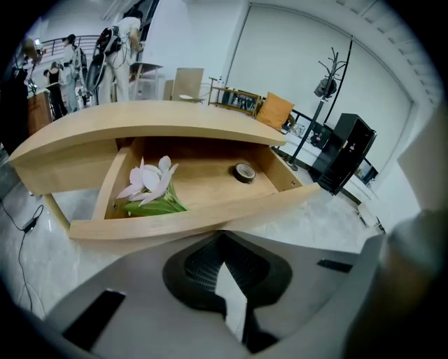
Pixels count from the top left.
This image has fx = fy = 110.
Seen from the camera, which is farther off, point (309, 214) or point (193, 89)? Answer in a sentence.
Point (193, 89) is deeper.
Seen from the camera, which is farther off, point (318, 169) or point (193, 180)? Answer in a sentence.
Point (318, 169) is deeper.
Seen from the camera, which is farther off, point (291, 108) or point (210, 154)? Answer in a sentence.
Point (291, 108) is deeper.
